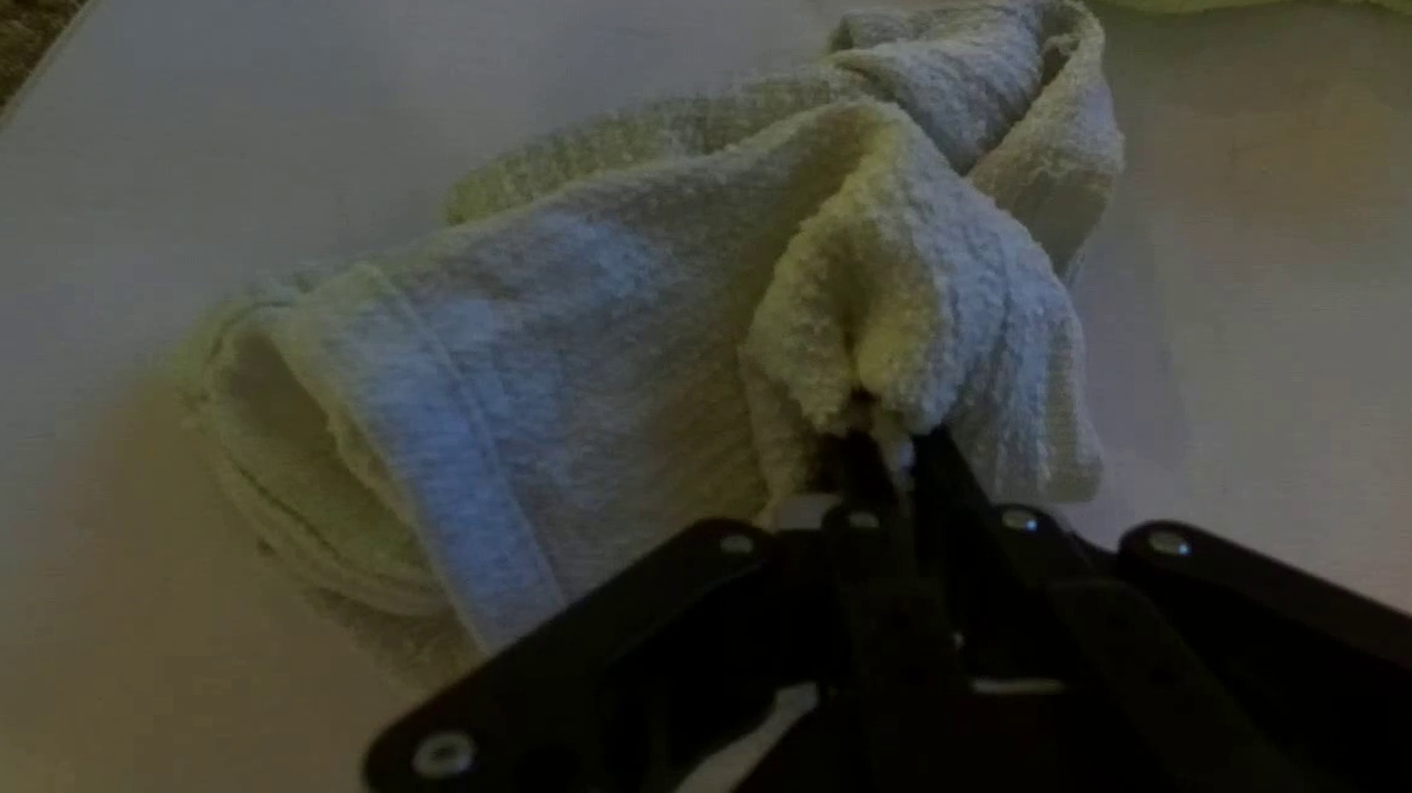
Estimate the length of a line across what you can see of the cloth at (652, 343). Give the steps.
Physical span ≈ 18.0 cm
Endpoints: (216, 464), (1096, 221)
Span in pixels = sqrt((1096 - 216)^2 + (464 - 221)^2) = 913 px
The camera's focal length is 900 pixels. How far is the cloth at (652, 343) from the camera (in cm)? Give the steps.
Distance from the camera = focal length * physical span / span in pixels = 900 * 18.0 / 913 = 17.7 cm
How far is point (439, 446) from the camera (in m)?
0.146
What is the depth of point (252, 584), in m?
0.187
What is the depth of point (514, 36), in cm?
20.3
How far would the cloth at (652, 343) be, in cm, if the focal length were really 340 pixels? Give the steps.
Distance from the camera = focal length * physical span / span in pixels = 340 * 18.0 / 913 = 6.7 cm
